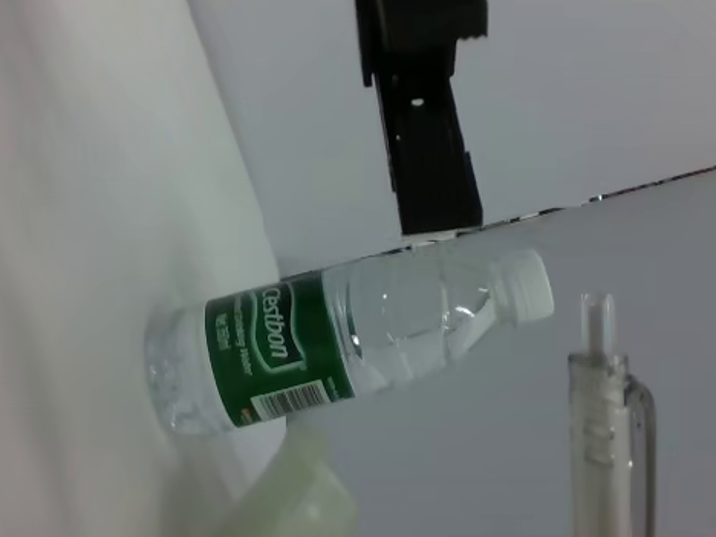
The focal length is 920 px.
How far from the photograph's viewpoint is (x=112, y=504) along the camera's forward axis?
328 mm

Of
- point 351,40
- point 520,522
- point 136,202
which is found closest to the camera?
point 136,202

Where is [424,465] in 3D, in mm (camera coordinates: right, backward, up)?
(47, -663, -140)

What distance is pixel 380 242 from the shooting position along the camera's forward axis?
89.2 cm

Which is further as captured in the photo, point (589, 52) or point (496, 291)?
point (589, 52)

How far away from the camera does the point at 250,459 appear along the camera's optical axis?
0.557 m

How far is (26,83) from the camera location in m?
0.348

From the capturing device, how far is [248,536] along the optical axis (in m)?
0.372

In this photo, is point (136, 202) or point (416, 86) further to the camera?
point (136, 202)

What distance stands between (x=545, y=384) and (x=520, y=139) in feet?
0.822

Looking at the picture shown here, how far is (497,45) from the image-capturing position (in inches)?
31.22

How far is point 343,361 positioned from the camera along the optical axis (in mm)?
393

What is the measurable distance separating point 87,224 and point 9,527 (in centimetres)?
15.0

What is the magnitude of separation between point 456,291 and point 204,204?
264 millimetres

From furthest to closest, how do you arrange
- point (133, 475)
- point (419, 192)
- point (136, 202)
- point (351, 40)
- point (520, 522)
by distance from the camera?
1. point (351, 40)
2. point (520, 522)
3. point (136, 202)
4. point (133, 475)
5. point (419, 192)

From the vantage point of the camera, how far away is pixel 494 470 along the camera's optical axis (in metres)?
0.642

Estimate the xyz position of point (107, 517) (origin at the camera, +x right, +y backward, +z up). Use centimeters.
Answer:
(-8.4, -32.0, -8.4)

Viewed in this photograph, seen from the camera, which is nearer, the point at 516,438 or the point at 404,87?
the point at 404,87

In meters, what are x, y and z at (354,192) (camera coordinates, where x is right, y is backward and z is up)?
(-0.004, -0.861, 0.072)

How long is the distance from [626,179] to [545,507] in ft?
1.248

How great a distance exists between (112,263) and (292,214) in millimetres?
484

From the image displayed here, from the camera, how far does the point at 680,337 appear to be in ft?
2.306

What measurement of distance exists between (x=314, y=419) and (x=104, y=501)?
1.367ft
